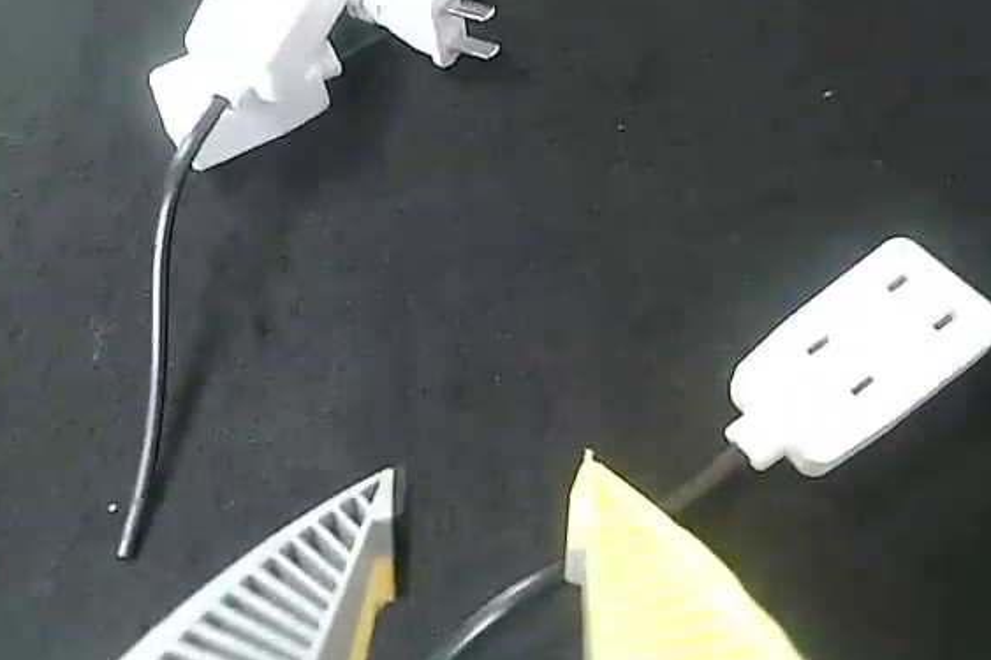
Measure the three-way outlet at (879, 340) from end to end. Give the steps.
Actual size ≈ 5.2 cm
Endpoints: (740, 450), (960, 278)
Size in pixels = √((960 − 740)² + (450 − 278)²) = 279 px
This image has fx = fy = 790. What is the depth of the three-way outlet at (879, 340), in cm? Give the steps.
Distance from the camera = focal length × actual size ÷ size in pixels = 790 × 5.2 ÷ 279 = 14.7 cm
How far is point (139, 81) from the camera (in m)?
0.243
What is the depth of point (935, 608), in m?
0.149
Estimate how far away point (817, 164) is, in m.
0.182
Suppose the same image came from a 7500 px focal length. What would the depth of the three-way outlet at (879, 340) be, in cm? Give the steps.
Distance from the camera = focal length × actual size ÷ size in pixels = 7500 × 5.2 ÷ 279 = 139.8 cm
